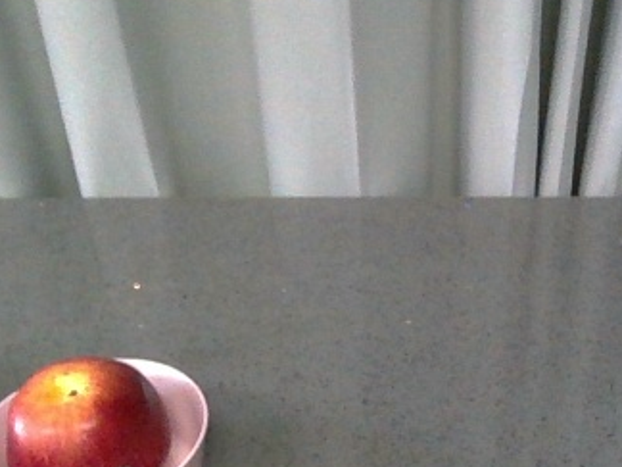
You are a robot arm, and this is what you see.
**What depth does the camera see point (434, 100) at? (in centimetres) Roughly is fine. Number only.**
70

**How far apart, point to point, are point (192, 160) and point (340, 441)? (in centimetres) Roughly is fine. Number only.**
41

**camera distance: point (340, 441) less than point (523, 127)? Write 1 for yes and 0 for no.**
1

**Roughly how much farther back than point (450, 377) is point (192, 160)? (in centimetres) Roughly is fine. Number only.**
29

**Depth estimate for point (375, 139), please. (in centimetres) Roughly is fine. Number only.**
70

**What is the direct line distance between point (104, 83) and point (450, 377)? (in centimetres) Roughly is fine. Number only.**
42

